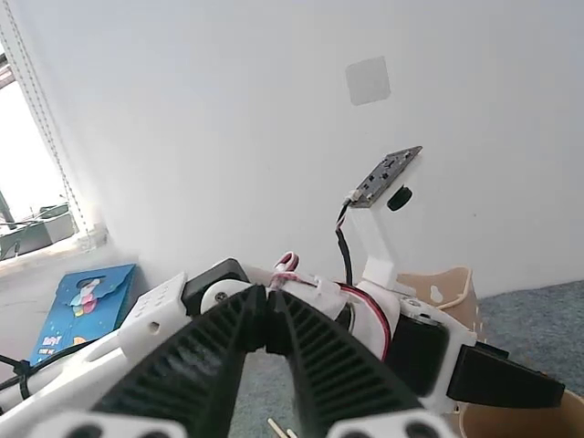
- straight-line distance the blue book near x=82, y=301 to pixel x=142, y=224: 0.189 meters
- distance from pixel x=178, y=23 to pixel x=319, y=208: 0.354 meters
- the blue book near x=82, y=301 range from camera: 0.782 meters
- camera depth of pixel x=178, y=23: 0.623 meters
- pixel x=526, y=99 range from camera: 0.545 meters
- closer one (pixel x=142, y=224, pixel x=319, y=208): pixel x=319, y=208
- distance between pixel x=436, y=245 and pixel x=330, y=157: 0.212 meters
